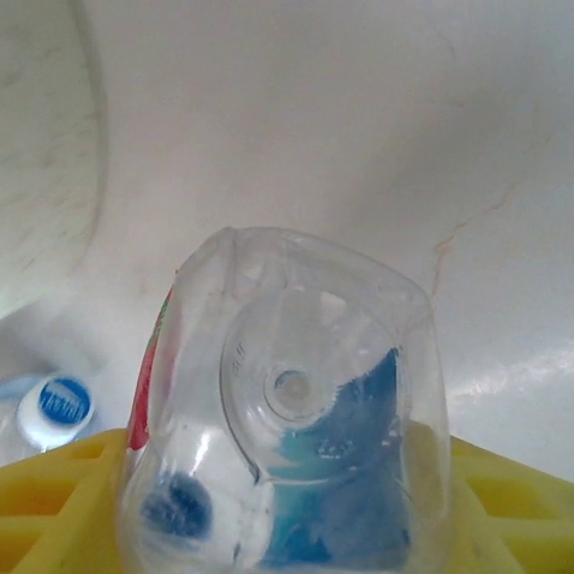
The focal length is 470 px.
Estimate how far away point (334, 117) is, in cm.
14.3
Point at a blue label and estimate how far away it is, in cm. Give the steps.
Position in the image: (65, 400)
Edge pixels: (40, 401), (90, 401)
Apparent size = 90 − 40 = 50 px
True size ≈ 2.3 cm
Distance = focal length × true size ÷ apparent size = 470 × 2.3 ÷ 50 = 21.6 cm
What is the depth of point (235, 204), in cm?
17.2
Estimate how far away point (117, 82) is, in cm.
17.5
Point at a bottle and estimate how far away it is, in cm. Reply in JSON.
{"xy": [30, 414], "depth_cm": 21.7}
